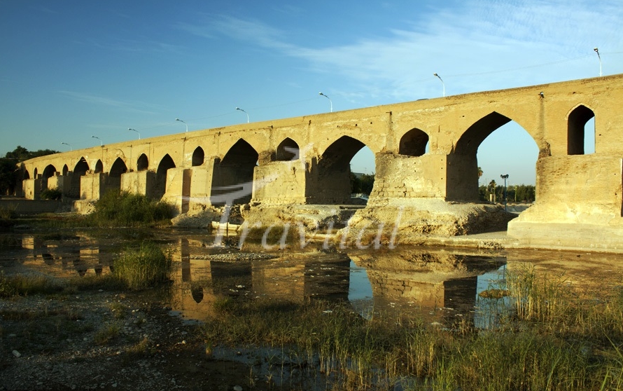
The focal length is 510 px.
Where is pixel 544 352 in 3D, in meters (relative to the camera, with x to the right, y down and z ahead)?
(2.14, 1.44, 4.68)

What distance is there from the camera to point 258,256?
561 inches

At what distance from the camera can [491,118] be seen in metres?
19.1

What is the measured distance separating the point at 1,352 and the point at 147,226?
75.8 feet

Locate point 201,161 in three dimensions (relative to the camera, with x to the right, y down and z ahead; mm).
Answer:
(-6939, -2136, 32049)

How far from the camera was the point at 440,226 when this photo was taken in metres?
17.6

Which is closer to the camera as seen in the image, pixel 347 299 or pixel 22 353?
pixel 22 353

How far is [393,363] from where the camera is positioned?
5.10m

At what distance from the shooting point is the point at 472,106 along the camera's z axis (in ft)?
62.1

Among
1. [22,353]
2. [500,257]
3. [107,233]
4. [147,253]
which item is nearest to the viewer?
[22,353]

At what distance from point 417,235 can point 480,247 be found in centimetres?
245

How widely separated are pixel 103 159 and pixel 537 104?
111ft

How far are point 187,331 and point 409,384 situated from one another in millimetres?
3026

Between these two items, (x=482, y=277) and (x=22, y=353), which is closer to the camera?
(x=22, y=353)

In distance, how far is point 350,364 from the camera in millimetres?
5284

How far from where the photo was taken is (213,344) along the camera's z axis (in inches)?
231

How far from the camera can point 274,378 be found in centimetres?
492

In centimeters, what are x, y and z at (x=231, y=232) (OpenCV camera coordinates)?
(-390, 179, 2481)

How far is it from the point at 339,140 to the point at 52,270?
1458cm

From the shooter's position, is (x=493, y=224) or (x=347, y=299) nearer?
(x=347, y=299)

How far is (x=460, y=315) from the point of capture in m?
7.27

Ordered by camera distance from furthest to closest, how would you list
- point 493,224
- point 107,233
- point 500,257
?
1. point 107,233
2. point 493,224
3. point 500,257

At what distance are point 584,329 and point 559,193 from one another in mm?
11101
